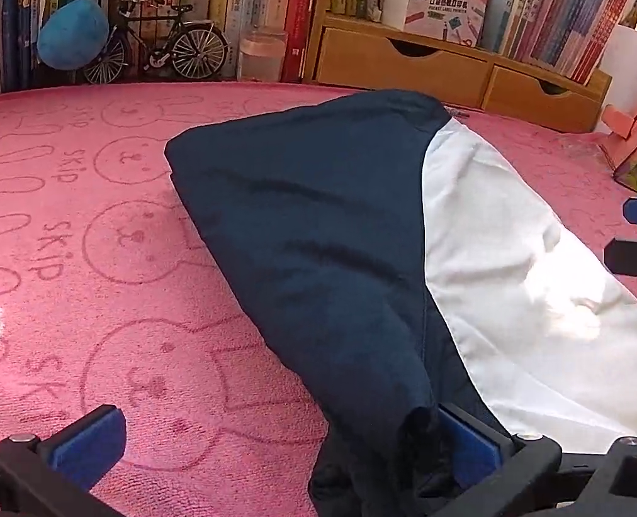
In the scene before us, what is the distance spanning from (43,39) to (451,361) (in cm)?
45.2

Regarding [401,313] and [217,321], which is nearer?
[401,313]

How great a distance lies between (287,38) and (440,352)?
0.438 m

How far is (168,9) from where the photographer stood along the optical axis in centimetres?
45.3

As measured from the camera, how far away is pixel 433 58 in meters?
0.545

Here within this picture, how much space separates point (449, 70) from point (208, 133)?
413 mm

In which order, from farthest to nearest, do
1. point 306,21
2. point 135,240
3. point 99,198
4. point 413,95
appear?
point 306,21 > point 413,95 > point 99,198 > point 135,240

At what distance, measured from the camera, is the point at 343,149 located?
262mm

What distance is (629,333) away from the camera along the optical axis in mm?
223

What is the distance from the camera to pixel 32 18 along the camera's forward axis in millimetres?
373

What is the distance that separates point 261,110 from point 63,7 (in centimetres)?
23.3

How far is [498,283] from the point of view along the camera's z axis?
22.1 centimetres

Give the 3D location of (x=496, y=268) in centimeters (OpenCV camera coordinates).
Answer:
(8.8, 0.4, 22.2)

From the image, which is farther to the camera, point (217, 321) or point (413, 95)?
point (413, 95)

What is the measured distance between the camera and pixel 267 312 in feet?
0.599

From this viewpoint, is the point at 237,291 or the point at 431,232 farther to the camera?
the point at 431,232

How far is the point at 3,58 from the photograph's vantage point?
379 millimetres

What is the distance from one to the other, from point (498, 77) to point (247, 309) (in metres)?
0.547

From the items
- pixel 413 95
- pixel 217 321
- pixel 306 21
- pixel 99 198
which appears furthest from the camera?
pixel 306 21

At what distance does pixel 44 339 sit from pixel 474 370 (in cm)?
18.5

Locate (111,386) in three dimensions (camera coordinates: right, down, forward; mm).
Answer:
(-84, 51, 173)

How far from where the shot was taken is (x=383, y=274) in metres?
0.192

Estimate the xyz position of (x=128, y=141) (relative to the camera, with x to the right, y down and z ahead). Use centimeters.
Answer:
(-14.7, -9.4, 34.2)
